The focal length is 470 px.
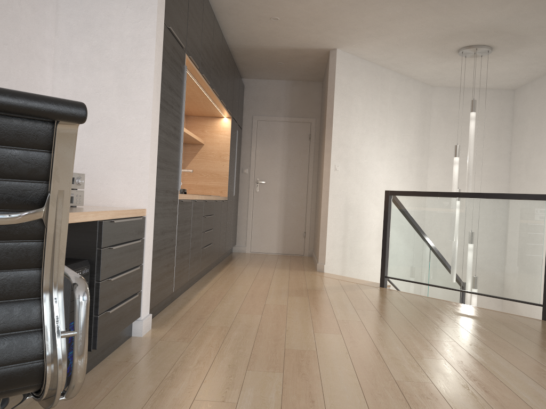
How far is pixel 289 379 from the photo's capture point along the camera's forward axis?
7.30 feet

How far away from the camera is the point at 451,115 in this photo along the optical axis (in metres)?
7.19

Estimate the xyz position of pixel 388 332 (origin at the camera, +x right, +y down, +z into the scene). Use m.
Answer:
(0.77, 0.85, 3.16)

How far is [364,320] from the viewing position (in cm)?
344

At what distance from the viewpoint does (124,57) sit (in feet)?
9.08

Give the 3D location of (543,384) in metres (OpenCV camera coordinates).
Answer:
(1.33, 0.89, 2.33)

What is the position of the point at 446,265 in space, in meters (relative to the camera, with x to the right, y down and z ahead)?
(1.61, 0.57, 4.38)

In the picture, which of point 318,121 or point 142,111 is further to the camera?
point 318,121

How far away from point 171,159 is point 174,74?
577 millimetres

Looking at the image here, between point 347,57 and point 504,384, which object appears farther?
point 347,57

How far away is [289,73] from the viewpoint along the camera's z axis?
6.91 m

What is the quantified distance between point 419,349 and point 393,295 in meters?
1.66

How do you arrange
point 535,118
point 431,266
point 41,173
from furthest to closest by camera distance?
point 535,118
point 431,266
point 41,173

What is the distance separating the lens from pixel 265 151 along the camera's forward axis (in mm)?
7316

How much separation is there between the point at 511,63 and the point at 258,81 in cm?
350

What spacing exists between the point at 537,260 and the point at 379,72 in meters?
3.38

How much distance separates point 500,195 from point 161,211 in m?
2.83

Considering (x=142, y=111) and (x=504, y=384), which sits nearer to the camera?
(x=504, y=384)

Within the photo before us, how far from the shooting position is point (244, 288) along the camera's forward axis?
14.4ft

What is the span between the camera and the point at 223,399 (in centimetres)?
196

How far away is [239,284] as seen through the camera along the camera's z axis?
460 centimetres

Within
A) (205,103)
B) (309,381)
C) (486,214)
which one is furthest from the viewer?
(205,103)

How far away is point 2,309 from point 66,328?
1.17 m
